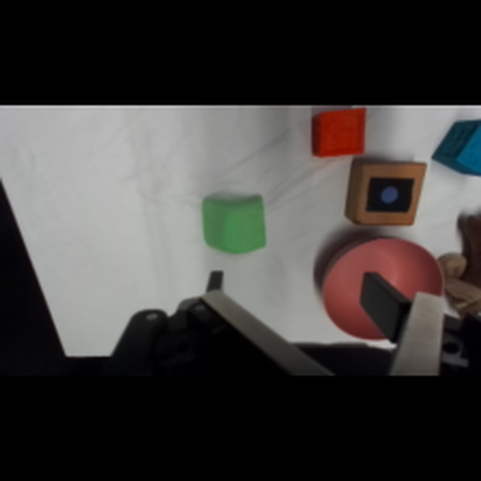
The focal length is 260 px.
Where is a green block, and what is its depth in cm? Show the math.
Pixel: (232, 224)
Edge pixels: (202, 223), (265, 223)
Apparent span = 265 − 202 = 63 px
Real span ≈ 10.0 cm
Depth = focal length × real span ÷ apparent span = 260 × 10.0 ÷ 63 = 41.3 cm
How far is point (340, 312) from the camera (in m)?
0.439
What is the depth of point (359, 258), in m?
0.436
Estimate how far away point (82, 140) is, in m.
0.398
